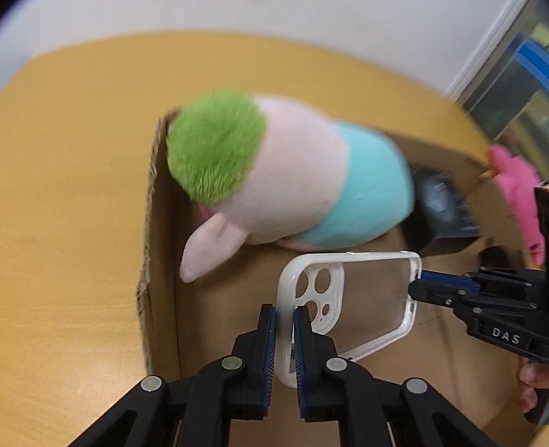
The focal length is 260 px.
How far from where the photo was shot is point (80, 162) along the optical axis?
0.694ft

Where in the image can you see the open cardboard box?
(160, 220)

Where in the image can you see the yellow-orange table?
(50, 203)

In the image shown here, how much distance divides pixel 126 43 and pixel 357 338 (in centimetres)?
62.2

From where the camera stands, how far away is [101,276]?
0.167 meters

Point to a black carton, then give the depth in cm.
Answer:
[440, 212], 23.7 cm

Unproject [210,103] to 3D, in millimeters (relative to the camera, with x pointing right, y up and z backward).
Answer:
(-33, 61, -119)

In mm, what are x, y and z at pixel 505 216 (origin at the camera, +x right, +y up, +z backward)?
(348, 18, -278)

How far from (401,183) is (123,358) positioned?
23.3 centimetres

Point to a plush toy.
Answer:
(283, 178)

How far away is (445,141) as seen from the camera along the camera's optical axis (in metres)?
0.466

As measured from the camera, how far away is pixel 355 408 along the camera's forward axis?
53mm

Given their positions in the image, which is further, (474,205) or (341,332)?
(474,205)

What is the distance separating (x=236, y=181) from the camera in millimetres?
126

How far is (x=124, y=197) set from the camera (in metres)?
0.206

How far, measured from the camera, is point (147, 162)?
232 millimetres

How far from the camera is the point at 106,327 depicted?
0.149 m

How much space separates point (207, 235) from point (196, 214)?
74 mm

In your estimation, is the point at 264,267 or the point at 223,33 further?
the point at 223,33

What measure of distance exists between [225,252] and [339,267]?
6.7cm

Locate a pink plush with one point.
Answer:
(516, 190)

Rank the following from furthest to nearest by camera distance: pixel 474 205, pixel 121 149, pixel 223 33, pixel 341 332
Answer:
pixel 223 33 > pixel 474 205 > pixel 121 149 > pixel 341 332
